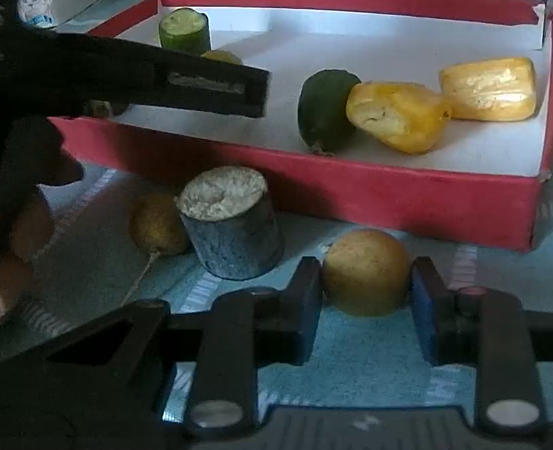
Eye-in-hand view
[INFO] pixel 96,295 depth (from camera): 7.7 inches
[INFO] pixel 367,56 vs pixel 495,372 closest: Pixel 495,372
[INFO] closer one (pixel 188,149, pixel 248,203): Pixel 248,203
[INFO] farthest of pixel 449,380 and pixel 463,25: Pixel 463,25
